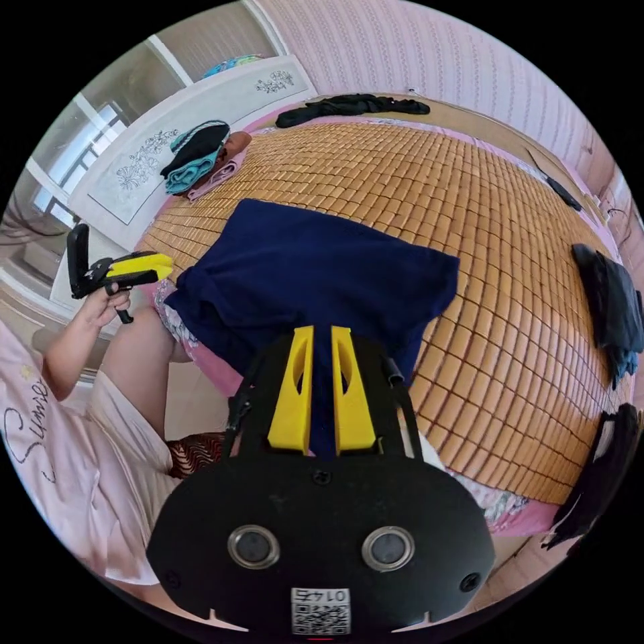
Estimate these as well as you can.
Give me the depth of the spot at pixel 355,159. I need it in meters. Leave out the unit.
0.374

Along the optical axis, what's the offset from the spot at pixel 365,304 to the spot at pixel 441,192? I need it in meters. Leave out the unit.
0.039

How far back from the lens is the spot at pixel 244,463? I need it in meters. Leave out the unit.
0.046

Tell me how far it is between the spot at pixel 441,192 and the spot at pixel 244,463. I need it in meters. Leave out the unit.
0.486

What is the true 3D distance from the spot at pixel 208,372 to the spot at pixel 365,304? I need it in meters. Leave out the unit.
0.306

